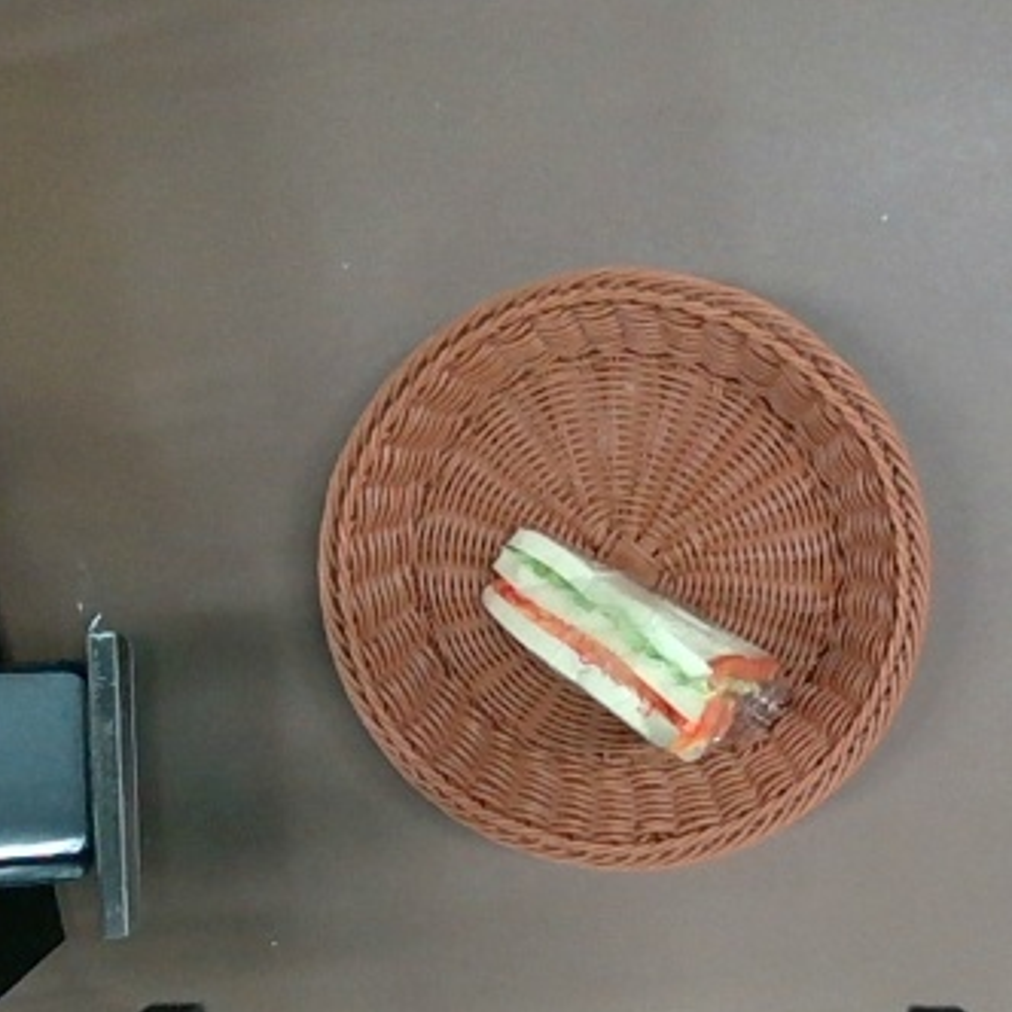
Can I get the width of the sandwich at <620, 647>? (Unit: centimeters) 5.8 cm
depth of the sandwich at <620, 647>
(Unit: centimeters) 53.5 cm
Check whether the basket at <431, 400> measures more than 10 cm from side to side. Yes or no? yes
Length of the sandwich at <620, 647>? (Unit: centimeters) 15.6 cm
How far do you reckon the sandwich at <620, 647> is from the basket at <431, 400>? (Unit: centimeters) 15.3 cm
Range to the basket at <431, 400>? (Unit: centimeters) 56.6 cm
